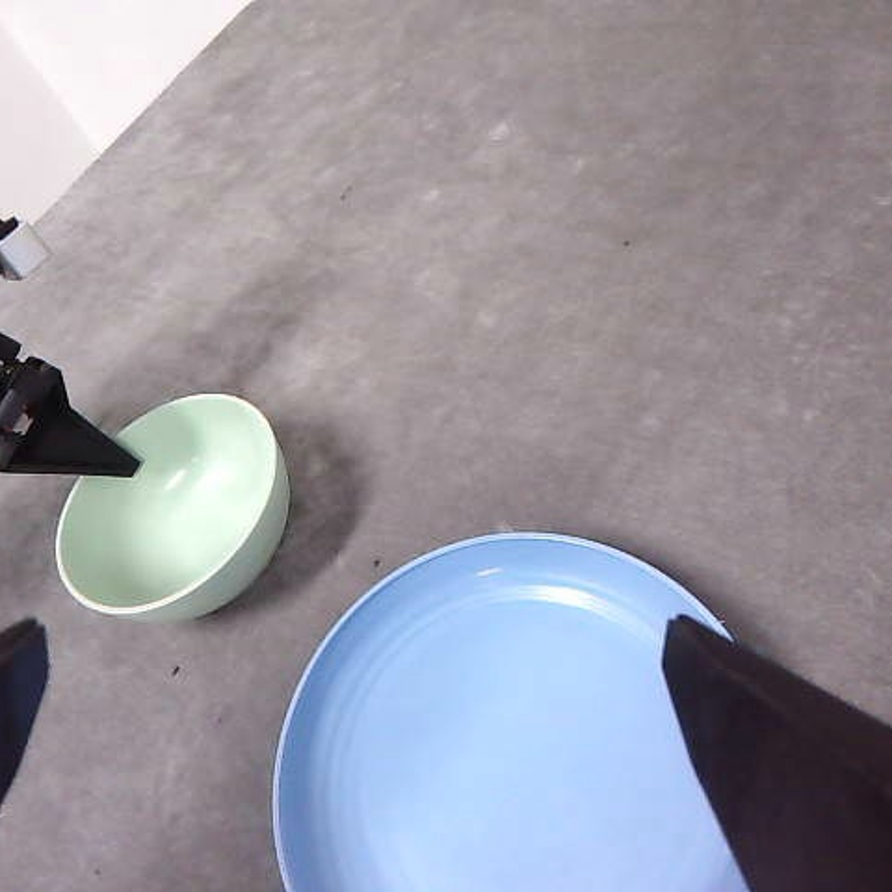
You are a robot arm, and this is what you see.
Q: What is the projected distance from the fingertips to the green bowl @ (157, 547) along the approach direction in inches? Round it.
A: Approx. 13 inches
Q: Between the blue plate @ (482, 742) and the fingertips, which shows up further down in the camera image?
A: The blue plate @ (482, 742)
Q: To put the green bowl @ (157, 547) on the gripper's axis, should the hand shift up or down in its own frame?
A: Down
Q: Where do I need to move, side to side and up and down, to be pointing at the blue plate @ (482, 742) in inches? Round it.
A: 2 inches right, 7 inches down
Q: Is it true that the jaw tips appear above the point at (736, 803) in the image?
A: Yes
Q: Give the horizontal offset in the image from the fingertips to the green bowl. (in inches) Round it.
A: 5 inches left
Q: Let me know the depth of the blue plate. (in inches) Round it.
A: Approx. 14 inches
